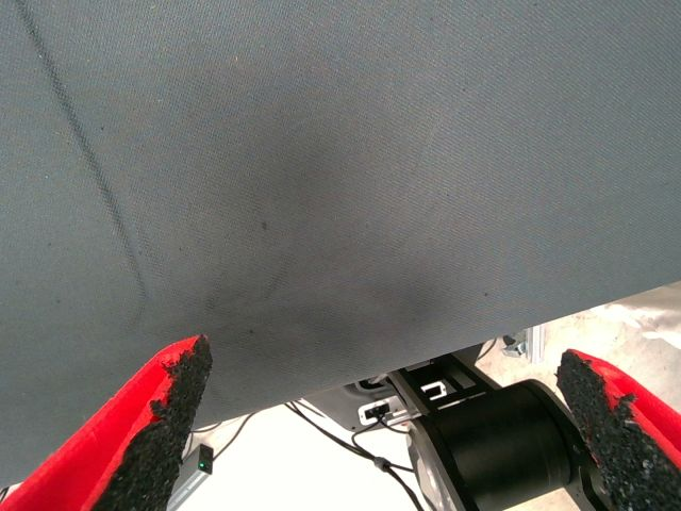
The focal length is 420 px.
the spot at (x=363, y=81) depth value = 6 inches
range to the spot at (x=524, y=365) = 58 inches
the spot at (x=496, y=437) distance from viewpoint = 18 inches
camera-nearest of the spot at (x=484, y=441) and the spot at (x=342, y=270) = the spot at (x=342, y=270)
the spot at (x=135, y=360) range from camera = 6 inches
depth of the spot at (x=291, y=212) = 6 inches
